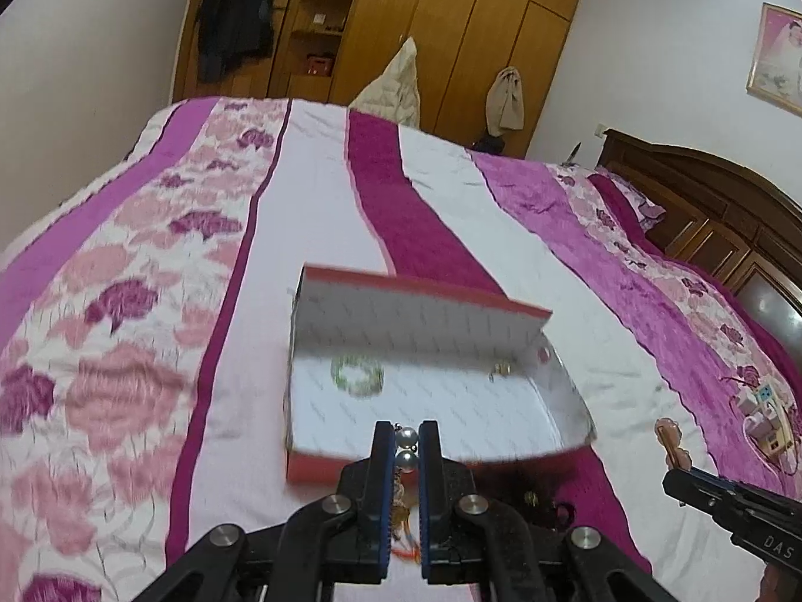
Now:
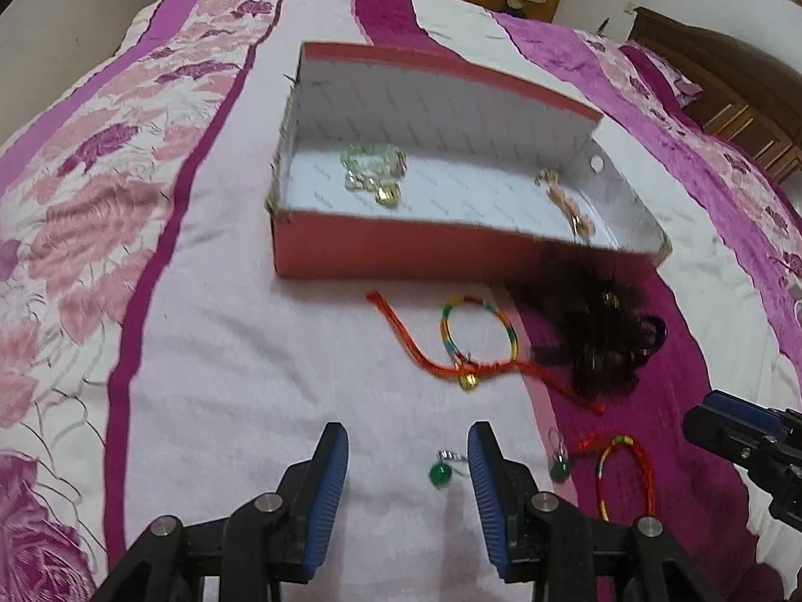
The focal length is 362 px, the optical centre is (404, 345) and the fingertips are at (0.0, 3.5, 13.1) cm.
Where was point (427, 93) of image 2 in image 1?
[403, 308]
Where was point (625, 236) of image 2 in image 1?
[561, 421]
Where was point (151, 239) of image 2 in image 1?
[182, 426]
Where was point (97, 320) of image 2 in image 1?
[146, 492]
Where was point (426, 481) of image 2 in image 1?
out of view
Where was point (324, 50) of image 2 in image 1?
[321, 273]
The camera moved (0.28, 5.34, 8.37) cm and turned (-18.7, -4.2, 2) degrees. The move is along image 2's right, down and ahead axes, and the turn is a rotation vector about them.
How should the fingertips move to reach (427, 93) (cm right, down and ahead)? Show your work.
In image 1: (403, 308)
Lens distortion: too large to triangulate
Depth ≈ 23.5 cm
Right of the camera ≈ 1.8 cm
Down from the camera ≈ -19.9 cm
From the fingertips = (right, down, depth) - fingertips = (1.8, -19.9, 23.5) - (0.0, 3.5, 13.1) = (1.8, -23.4, 10.4) cm
Between the fingers? no
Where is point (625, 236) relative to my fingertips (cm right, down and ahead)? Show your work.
In image 1: (561, 421)
Lens distortion: too large to triangulate
Depth ≈ 26.0 cm
Right of the camera ≈ 19.1 cm
Down from the camera ≈ -9.4 cm
From the fingertips = (right, down, depth) - fingertips = (19.1, -9.4, 26.0) - (0.0, 3.5, 13.1) = (19.1, -12.9, 12.9) cm
Between the fingers? no
